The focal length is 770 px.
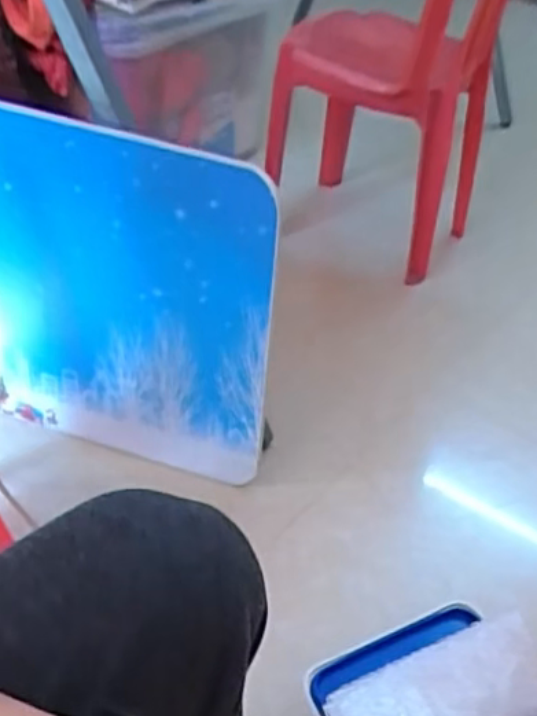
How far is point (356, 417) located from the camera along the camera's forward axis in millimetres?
1101

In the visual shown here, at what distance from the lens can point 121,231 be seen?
2.837 ft

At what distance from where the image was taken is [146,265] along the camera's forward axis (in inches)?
34.59

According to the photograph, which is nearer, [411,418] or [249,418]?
[249,418]

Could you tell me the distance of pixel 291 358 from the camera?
1172mm

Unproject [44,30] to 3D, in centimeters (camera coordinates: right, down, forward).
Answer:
(-27.4, -39.5, 110.6)

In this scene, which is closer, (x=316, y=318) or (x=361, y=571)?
(x=361, y=571)

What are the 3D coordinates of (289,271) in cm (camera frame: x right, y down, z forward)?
(3.6, -12.8, 125.5)

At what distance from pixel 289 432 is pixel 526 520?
338 mm

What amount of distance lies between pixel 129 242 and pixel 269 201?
0.534 ft

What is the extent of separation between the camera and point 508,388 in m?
1.17

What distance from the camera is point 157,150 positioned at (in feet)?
2.72

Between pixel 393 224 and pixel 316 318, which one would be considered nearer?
pixel 316 318

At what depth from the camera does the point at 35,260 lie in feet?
3.03

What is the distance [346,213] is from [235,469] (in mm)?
723

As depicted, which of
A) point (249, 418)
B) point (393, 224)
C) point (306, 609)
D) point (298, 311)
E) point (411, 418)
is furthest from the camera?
point (393, 224)

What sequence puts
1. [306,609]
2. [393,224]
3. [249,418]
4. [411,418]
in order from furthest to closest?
[393,224] → [411,418] → [249,418] → [306,609]

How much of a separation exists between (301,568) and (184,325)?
0.31 m

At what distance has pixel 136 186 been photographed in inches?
33.60

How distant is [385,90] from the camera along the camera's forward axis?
3.896 feet

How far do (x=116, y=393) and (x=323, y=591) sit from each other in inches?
13.84

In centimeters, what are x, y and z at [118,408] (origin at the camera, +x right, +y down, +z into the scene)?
(-18.3, 6.7, 98.2)

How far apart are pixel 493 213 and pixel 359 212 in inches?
10.75
